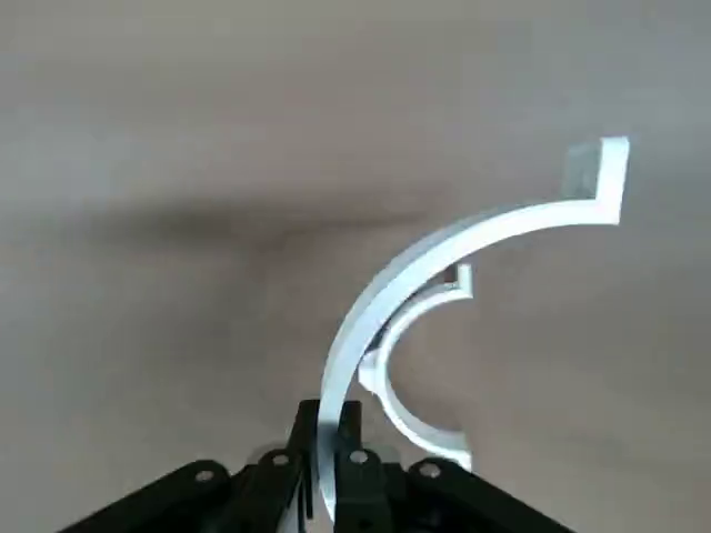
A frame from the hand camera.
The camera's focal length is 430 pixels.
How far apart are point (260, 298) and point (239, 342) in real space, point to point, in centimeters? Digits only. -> 3.8
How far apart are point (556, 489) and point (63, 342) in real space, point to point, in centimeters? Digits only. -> 38.1
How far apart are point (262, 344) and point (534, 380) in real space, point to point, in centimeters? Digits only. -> 18.9
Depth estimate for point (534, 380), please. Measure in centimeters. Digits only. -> 28.8
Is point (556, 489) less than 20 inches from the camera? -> yep
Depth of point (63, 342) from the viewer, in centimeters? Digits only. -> 32.7
